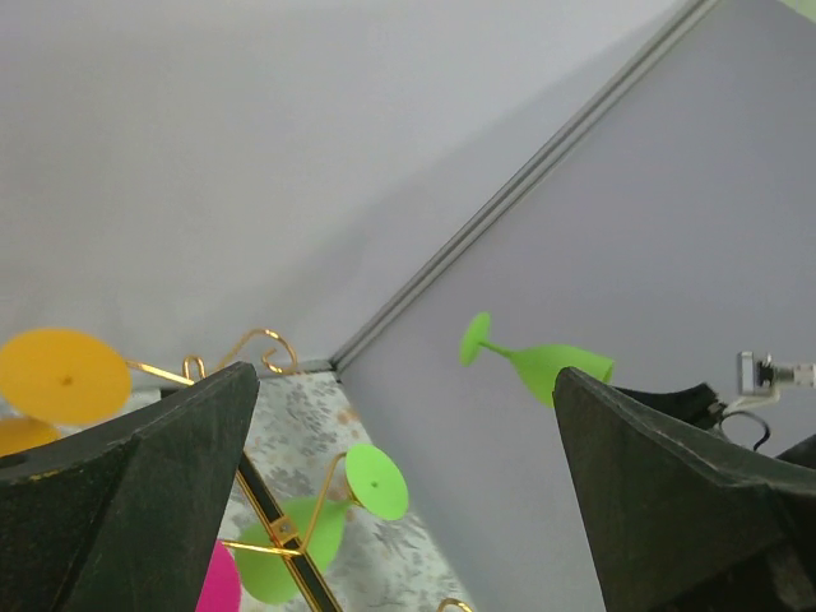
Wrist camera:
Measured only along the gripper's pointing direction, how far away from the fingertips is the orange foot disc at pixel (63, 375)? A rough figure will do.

9 cm

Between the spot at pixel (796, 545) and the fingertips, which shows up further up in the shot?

the fingertips

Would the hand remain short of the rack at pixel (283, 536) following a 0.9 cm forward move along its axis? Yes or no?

yes

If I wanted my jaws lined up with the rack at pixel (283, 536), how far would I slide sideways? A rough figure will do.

left 9 cm

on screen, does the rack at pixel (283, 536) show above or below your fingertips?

below

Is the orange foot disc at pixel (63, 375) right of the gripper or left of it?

left

